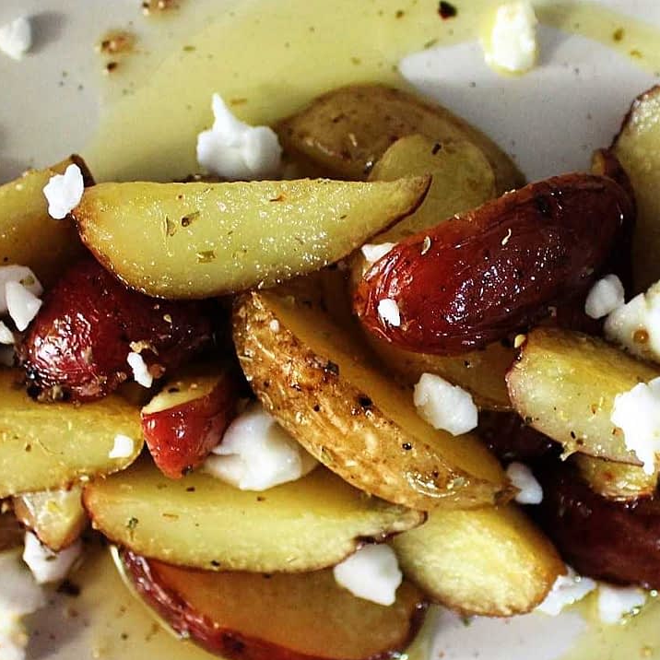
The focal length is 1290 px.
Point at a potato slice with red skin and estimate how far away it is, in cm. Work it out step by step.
Position in the image: (276, 616)
Edge pixels: (121, 571), (410, 640)
Apparent size = sqrt((410 - 121)^2 + (640 - 571)^2) = 297 px
Real size: about 5.5 cm
Distance from the camera = focal length * real size / apparent size = 1290 * 5.5 / 297 = 23.9 cm
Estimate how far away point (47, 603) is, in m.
0.247
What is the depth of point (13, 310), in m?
0.219
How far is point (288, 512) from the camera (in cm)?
22.3
